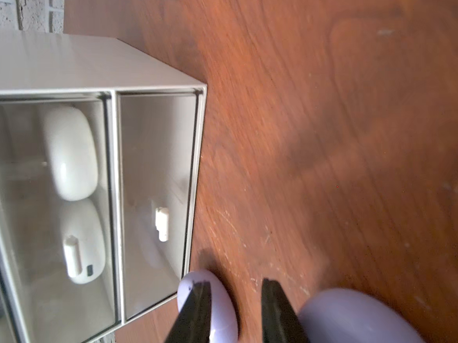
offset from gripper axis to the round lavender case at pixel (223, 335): left: 1 centimetre; down: 6 centimetres
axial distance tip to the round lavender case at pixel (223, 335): 2 centimetres
